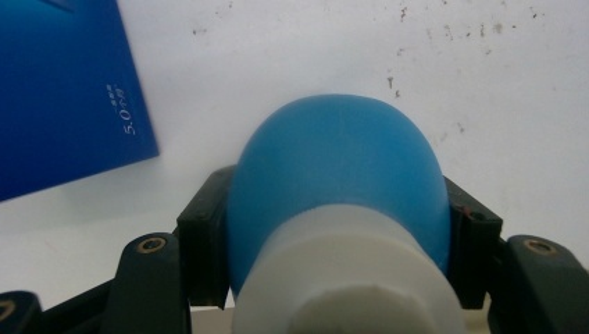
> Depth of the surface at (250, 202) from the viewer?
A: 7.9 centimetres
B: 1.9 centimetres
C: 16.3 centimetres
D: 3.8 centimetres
A: 7.9 centimetres
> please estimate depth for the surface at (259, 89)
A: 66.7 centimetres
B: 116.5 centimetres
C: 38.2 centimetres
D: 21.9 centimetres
D: 21.9 centimetres
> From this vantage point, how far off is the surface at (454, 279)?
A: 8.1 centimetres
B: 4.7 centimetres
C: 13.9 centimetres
A: 8.1 centimetres
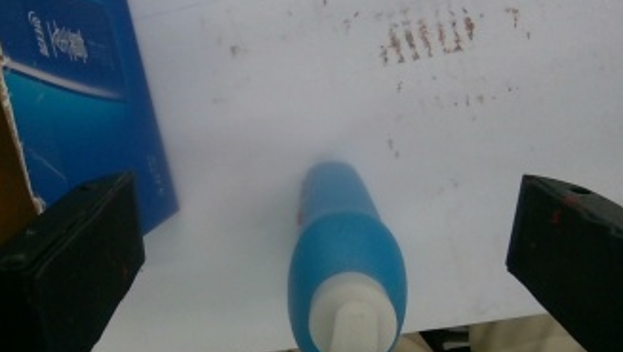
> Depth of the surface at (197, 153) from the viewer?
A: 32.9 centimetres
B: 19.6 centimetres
A: 32.9 centimetres
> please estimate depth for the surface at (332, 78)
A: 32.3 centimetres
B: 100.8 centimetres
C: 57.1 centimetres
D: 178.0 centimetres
A: 32.3 centimetres
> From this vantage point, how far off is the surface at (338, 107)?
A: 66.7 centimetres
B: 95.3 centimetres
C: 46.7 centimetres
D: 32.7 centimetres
D: 32.7 centimetres
